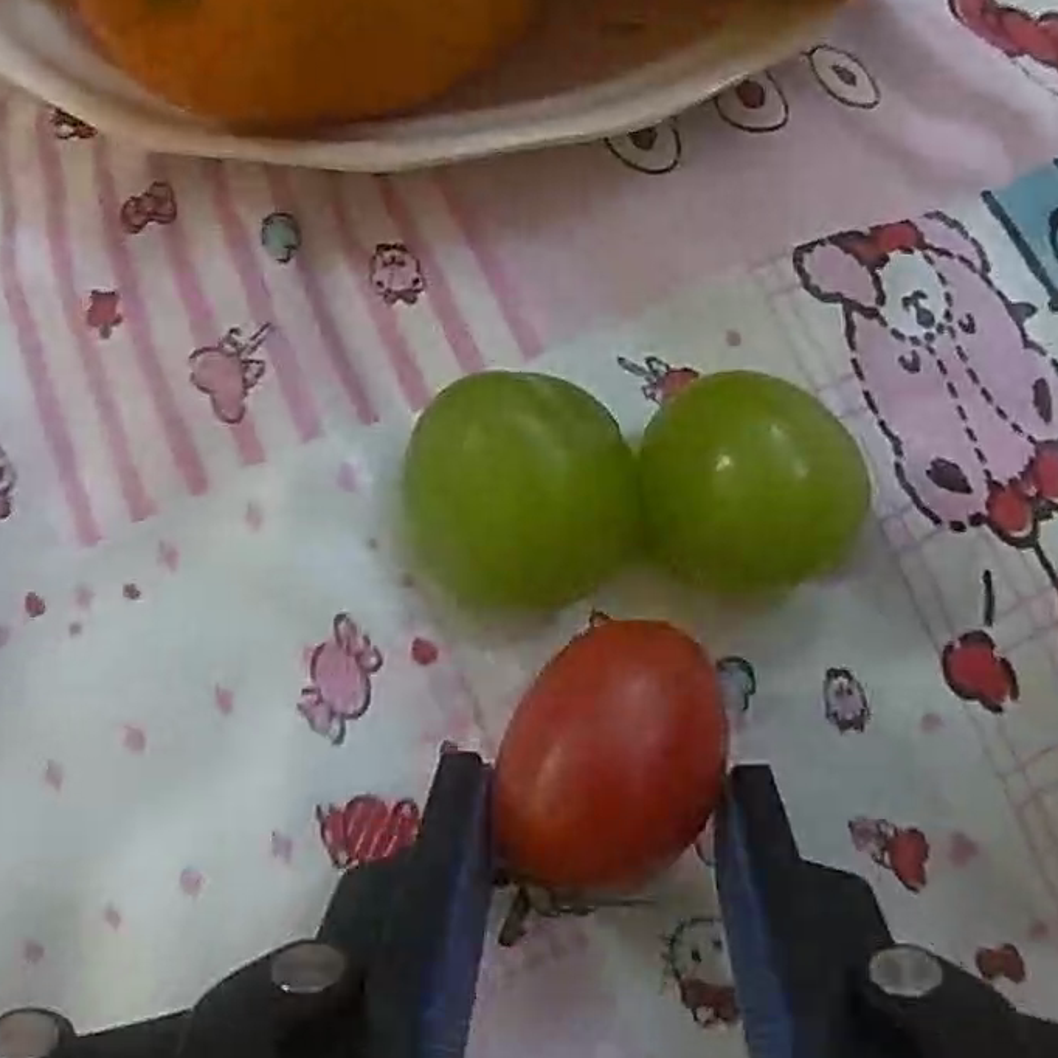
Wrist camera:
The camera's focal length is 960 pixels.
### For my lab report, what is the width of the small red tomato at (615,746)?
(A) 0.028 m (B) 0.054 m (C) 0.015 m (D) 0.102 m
(A) 0.028 m

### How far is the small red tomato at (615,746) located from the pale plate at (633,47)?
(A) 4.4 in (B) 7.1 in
(A) 4.4 in

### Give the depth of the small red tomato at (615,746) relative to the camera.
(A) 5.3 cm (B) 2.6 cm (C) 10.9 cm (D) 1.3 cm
(C) 10.9 cm

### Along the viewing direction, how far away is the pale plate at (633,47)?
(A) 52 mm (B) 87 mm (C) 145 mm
(C) 145 mm

